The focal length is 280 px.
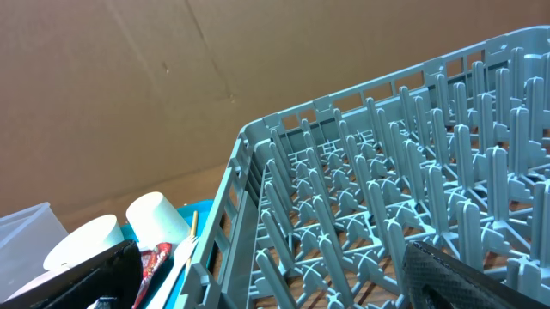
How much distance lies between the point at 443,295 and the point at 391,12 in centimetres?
53.6

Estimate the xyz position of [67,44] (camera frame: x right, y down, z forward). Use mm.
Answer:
(-422, -225, 568)

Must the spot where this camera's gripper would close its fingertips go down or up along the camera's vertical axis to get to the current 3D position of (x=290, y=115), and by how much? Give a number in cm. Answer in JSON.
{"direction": "up", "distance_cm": 10.2}

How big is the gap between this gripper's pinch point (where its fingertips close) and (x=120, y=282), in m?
0.047

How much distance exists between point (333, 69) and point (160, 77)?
0.357m

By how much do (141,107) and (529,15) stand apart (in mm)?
760

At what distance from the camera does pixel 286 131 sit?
1.689ft

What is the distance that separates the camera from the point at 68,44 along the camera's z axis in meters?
0.568

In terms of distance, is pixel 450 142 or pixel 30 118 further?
pixel 30 118

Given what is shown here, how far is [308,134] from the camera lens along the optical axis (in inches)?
17.16

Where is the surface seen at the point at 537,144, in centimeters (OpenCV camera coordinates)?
(28.3, -0.9, 29.5)

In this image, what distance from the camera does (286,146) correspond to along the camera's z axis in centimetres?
52.6

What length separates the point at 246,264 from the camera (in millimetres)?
319

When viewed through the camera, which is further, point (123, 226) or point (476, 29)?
point (123, 226)

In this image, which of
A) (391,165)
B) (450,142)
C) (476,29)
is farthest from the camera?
(476,29)

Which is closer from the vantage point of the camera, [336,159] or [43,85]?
[336,159]

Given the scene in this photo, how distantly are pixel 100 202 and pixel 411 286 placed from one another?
847mm

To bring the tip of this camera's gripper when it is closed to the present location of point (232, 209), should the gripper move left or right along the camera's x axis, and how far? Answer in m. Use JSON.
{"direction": "left", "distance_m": 0.050}

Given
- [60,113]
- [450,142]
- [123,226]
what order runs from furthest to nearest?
1. [60,113]
2. [123,226]
3. [450,142]

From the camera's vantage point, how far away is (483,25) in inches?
19.27

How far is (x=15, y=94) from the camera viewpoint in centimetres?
62.9

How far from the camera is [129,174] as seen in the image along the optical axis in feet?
2.315

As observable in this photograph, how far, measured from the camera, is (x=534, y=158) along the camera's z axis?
0.970ft

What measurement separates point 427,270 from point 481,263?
19.1 centimetres

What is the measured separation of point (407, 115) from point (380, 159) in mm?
82

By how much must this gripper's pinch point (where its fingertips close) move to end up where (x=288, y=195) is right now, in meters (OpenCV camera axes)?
(0.023, 0.027, 0.315)

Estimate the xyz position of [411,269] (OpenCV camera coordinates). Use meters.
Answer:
(0.045, 0.038, 0.091)
